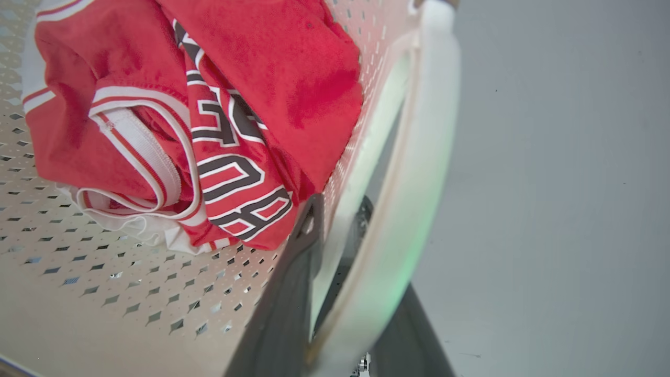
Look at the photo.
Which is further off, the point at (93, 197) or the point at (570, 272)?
the point at (570, 272)

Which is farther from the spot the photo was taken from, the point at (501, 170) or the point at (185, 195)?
the point at (501, 170)

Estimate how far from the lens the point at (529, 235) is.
34.8 cm

